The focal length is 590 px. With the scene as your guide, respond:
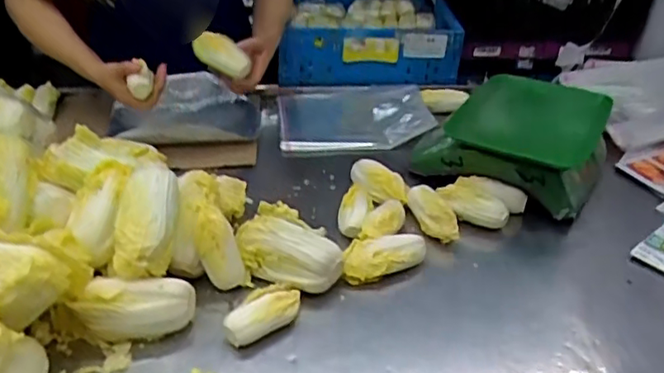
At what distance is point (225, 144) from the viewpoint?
3.564 feet

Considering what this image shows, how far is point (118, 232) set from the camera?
722 millimetres

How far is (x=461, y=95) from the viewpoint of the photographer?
47.65 inches

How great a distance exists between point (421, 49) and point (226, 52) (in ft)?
1.422

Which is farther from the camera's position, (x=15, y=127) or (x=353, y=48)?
(x=353, y=48)

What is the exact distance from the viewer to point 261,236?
0.800 meters

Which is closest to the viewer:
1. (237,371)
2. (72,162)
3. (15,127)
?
(237,371)

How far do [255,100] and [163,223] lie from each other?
65.7 centimetres

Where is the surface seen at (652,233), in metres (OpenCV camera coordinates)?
(0.465, 0.069, 0.860)

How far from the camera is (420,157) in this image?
1007 millimetres

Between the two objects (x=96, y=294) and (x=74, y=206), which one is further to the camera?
(x=74, y=206)

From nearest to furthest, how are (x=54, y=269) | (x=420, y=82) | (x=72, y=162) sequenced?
(x=54, y=269)
(x=72, y=162)
(x=420, y=82)

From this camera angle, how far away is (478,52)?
3.833ft

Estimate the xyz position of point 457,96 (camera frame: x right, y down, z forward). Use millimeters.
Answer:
(256, -183, 1213)

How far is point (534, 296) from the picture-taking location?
0.777 metres

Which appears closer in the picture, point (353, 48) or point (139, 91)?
point (139, 91)

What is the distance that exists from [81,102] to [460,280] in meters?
0.896

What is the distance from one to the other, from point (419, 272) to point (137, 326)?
37.3 cm

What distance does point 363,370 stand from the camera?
0.680m

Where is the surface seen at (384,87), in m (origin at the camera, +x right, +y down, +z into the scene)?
(0.109, -0.207, 1.233)

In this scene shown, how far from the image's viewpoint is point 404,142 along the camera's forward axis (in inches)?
43.21

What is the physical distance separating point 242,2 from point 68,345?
91.5 centimetres

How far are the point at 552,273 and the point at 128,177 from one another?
0.596m
